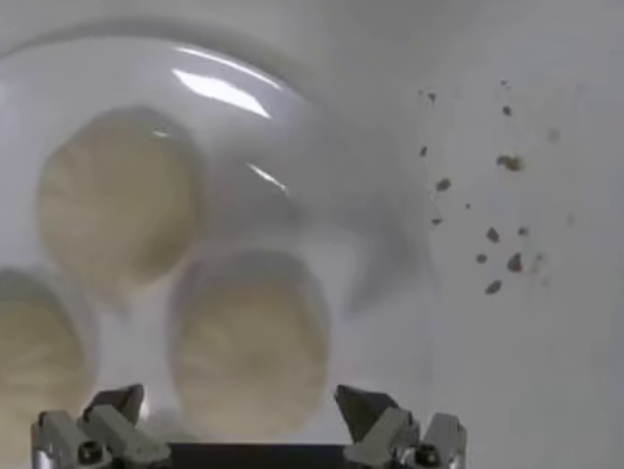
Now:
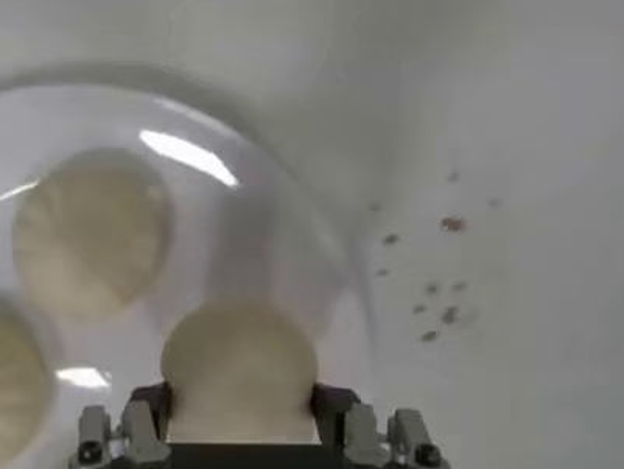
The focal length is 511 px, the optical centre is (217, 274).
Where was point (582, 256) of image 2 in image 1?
out of view
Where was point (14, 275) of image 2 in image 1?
[41, 245]
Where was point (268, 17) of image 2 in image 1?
out of view
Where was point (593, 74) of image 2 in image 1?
out of view
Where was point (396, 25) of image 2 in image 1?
out of view
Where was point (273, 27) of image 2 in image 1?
out of view
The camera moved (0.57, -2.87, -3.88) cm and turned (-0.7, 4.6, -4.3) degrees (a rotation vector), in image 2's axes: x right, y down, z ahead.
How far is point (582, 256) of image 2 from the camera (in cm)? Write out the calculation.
Match in image 1: out of view, so can't triangulate
Estimated depth ≈ 37.3 cm
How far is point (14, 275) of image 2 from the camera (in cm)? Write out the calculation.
Match in image 1: (41, 245)
Lens distortion: small
Without the rotation = (41, 245) rotated by (0.7, -4.6, 4.3) degrees = (-3, 223)
Parallax in y = 223 − 275 = -52 px
Pixels from centre = 223 − 274 = -51 px
Depth = (focal length × move down − pixels from centre × move ahead) / parallax = (511 × (-2.87) − (-51) × (-3.88)) / (-52) = (-1466.57 − 197.88) / (-52) = -1664.45 / (-52) = 32.0 cm
